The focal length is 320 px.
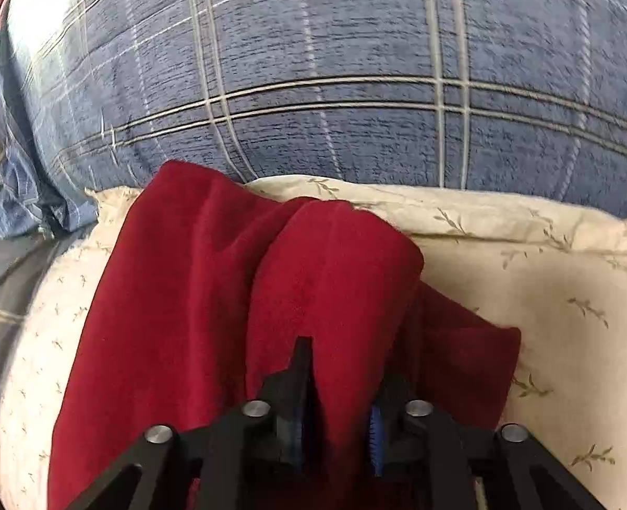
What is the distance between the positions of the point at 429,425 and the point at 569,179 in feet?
0.490

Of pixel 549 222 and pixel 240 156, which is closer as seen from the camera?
pixel 549 222

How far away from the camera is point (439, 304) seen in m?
0.130

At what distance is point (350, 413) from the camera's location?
8.0 centimetres

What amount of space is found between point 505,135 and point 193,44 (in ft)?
0.616

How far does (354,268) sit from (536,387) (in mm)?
88

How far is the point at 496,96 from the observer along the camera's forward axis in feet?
0.402

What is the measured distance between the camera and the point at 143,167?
0.239 metres

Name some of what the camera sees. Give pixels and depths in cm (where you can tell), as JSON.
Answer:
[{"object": "red cloth", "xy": [222, 303]}, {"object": "big blue plaid cushion", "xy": [378, 62], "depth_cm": 13.7}, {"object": "cream pillow", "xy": [613, 323]}]

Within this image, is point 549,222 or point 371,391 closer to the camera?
point 371,391

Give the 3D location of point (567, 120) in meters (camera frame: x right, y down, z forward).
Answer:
(0.123, -0.067, 0.111)

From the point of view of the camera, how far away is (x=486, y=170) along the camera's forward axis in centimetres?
15.0

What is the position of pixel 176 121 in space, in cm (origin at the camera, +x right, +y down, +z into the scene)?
(-9.9, -9.6, 20.3)

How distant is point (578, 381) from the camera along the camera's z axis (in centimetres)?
8.9

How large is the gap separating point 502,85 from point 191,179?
0.617ft

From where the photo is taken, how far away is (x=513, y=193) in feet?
0.488

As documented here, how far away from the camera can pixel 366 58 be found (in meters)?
0.137

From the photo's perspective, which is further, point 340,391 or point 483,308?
point 483,308
